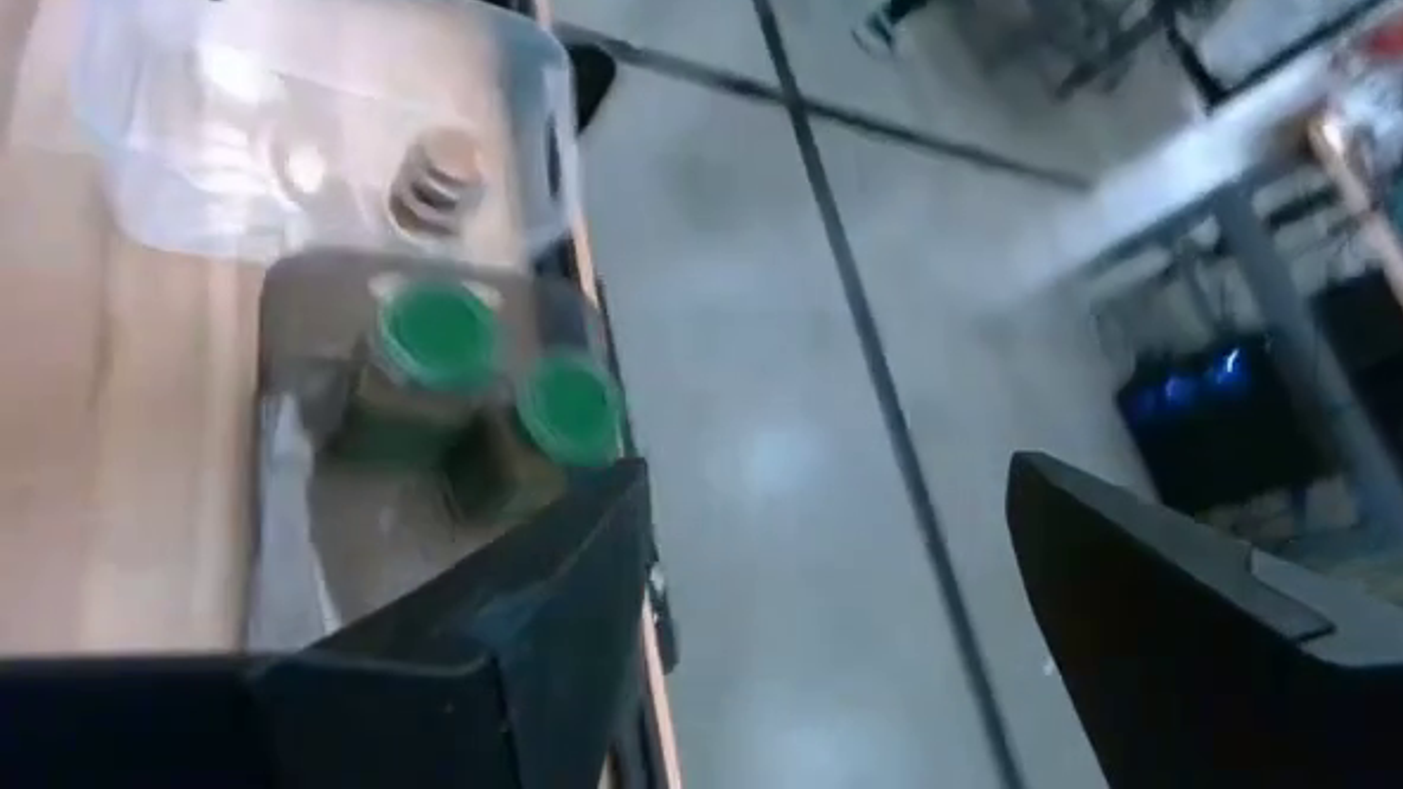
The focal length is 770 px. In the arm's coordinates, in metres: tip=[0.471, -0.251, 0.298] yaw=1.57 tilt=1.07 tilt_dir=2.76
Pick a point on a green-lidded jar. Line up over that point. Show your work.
Green-lidded jar: at (423, 366)
Spot straight below the gripper: (369, 740)
Error right in the image ≈ -0.035 m, ignoring height (the point only appears right of the landing spot because of the viewpoint)
Error up in the image ≈ 0.109 m
Image right, in the arm's axes = (cos(yaw), sin(yaw)) = (cos(1.57), sin(1.57)) = (0.001, 1.000)
Image up, in the arm's axes = (-sin(yaw), cos(yaw)) = (-1.000, 0.001)
Move = error right × image right + error up × image up = -0.035 × (0.001, 1.000) + 0.109 × (-1.000, 0.001) = (-0.109, -0.035) m
New position = tip + move = (0.471, -0.251) + (-0.109, -0.035) = (0.362, -0.286) m
Length of the move = √((-0.109)² + (-0.035)²) = 0.114 m
Lined up already (within 0.02 m)? 0.114 ≥ 0.02, so no
